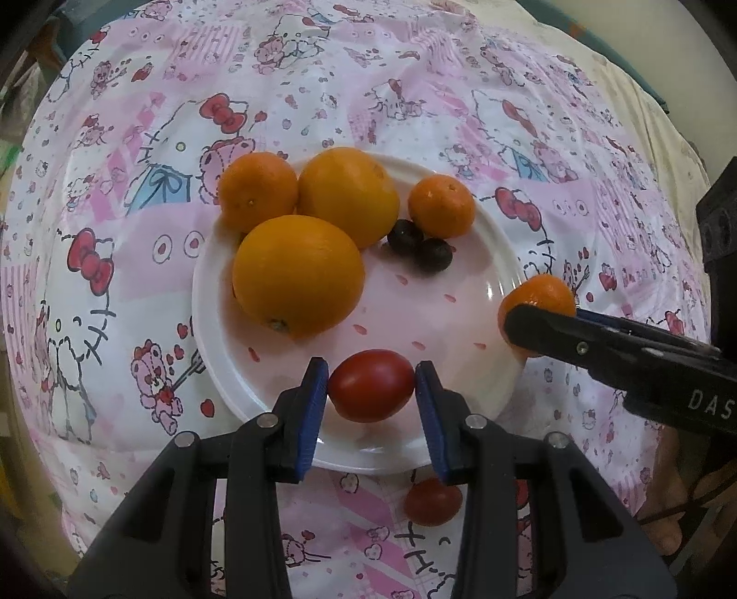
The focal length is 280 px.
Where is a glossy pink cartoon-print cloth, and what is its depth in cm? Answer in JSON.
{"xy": [175, 90], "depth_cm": 17.8}
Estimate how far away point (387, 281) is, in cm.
17.9
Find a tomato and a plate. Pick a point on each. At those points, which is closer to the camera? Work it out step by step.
Tomato: at (372, 383), depth ~ 10.9 cm
Plate: at (441, 317), depth ~ 17.7 cm
Depths: 10.9 < 17.7
Closer: tomato
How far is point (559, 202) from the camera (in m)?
0.224
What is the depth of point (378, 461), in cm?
11.5
